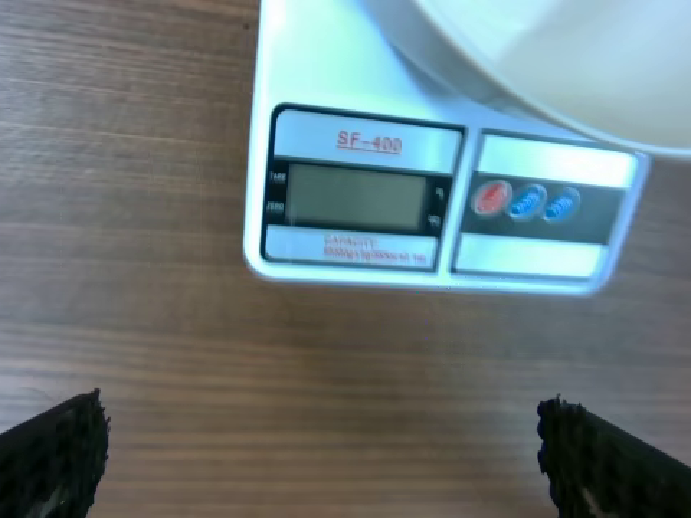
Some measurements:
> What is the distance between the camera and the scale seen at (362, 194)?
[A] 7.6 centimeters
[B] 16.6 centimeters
B
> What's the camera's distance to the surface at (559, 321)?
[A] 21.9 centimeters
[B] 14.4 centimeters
A
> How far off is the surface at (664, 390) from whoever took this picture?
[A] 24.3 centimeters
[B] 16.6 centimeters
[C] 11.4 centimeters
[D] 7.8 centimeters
A
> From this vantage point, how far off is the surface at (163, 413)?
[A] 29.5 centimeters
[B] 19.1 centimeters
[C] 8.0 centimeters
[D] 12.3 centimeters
B
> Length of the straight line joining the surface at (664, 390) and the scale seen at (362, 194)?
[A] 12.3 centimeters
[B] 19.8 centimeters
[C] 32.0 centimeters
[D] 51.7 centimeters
B
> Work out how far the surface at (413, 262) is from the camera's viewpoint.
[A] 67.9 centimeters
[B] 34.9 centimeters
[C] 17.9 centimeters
C
